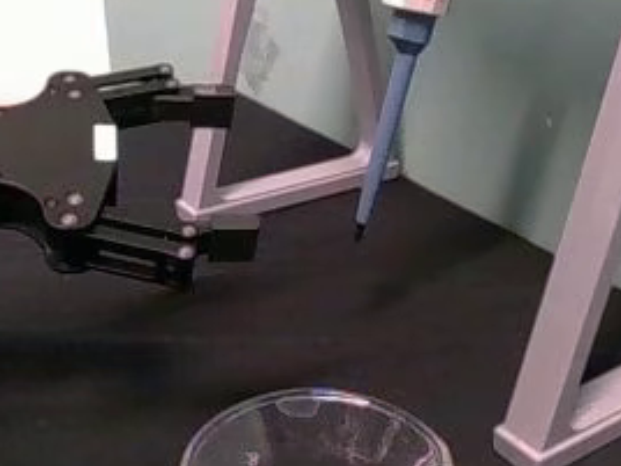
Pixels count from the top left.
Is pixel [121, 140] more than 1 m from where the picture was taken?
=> Nope.
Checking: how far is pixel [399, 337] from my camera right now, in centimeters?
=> 46.1 cm.
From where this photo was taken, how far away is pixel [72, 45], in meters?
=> 1.051 m.
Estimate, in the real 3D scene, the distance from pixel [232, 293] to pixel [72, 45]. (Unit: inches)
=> 25.6 in.
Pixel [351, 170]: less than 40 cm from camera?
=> Nope.
